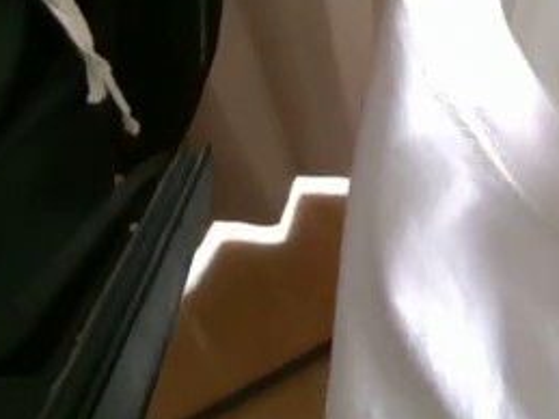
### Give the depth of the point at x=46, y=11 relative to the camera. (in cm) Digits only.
44.5

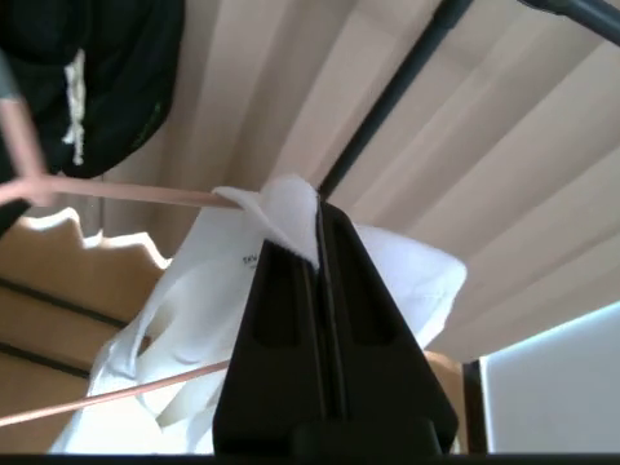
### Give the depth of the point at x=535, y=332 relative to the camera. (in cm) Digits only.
120.8

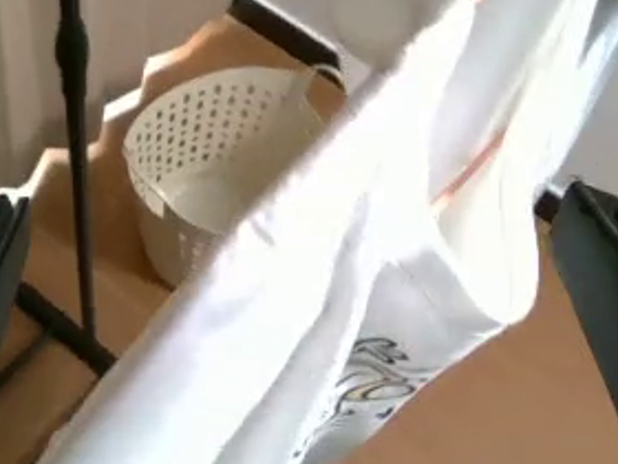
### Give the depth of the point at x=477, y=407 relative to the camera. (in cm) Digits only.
145.1

